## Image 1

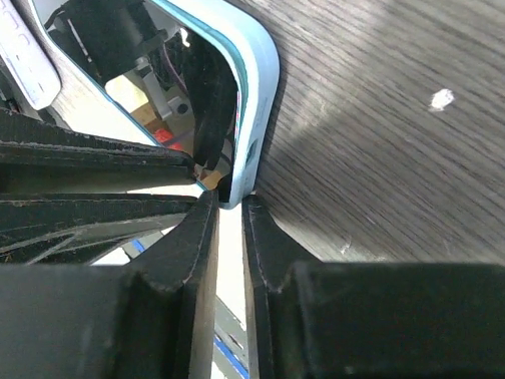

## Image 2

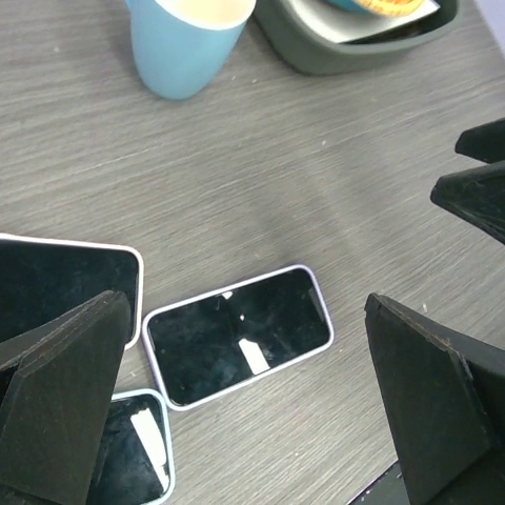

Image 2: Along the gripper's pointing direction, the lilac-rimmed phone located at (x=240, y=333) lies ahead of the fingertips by 8 centimeters.
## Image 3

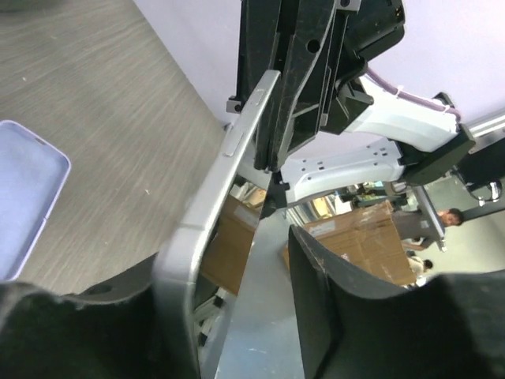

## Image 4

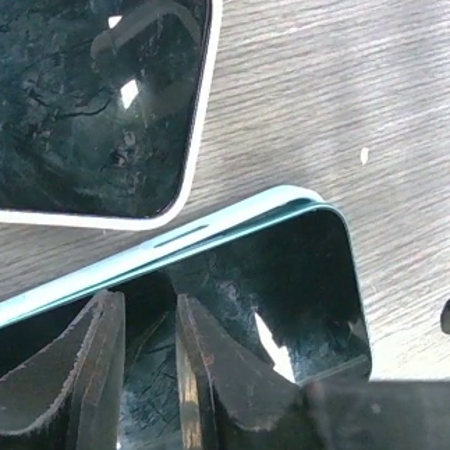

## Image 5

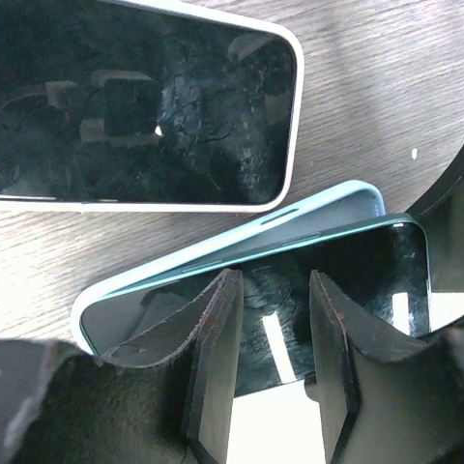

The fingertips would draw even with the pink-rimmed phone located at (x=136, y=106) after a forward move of 4 centimeters.
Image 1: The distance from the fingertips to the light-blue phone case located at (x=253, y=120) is 5 centimeters.
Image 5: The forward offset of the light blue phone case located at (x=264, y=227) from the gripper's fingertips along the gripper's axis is 3 centimeters.
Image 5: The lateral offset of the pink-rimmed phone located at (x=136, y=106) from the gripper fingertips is 5 centimeters to the left.
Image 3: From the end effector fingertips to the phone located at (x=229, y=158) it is 6 centimeters.
